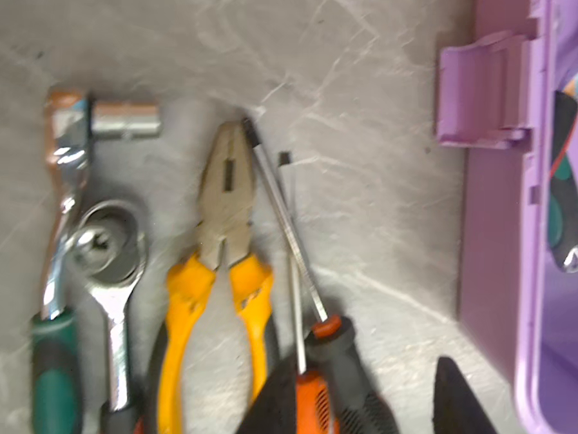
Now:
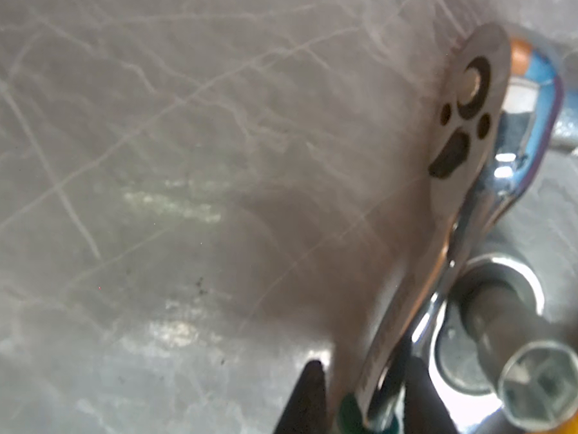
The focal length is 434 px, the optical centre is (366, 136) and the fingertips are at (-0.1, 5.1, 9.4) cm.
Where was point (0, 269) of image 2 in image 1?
out of view
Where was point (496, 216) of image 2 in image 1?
[85, 184]
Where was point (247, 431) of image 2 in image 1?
out of view
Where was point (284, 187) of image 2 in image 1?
out of view
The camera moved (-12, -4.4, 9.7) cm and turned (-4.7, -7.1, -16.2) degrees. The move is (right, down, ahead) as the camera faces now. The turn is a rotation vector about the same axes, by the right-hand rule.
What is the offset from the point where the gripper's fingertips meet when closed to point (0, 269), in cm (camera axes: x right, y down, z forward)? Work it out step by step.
Match in image 1: out of view, so can't triangulate
Depth by eye ≈ 10.4 cm
Right of the camera ≈ -8.7 cm
Down from the camera ≈ 3.0 cm
From the fingertips = (right, down, depth) − fingertips = (-8.7, 3.0, 10.4) − (-0.1, 5.1, 9.4) = (-8.6, -2.1, 1.0) cm
Would the fingertips close on that exact spot? no
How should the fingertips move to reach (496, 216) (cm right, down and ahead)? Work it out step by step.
Match in image 1: (85, 184)
Lens distortion: small
Corrected for the turn = (85, 184) rotated by (4.7, 7.1, 16.2) degrees = (158, 79)
Disparity in x = 158 − 496 = -338 px
Pixels from centre = 158 − 366 = -208 px
Depth = (focal length × move right − pixels from centre × move ahead) ÷ disparity = (434 × (-12) − (-208) × 9.7) ÷ (-338) = (-5208 − (-2017.6)) ÷ (-338) = -3190.4 ÷ (-338) = 9.4 cm
Right of the camera = (x − centre x) × depth ÷ focal length = (496 − 366) × 9.4 ÷ 434 = 2.8 cm
Down from the camera = (y − centre y) × depth ÷ focal length = (216 − 136) × 9.4 ÷ 434 = 1.7 cm
From the fingertips = (right, down, depth) − fingertips = (2.8, 1.7, 9.4) − (-0.1, 5.1, 9.4) = (2.9, -3.4, 0.0) cm
Would the fingertips close on that exact spot? no
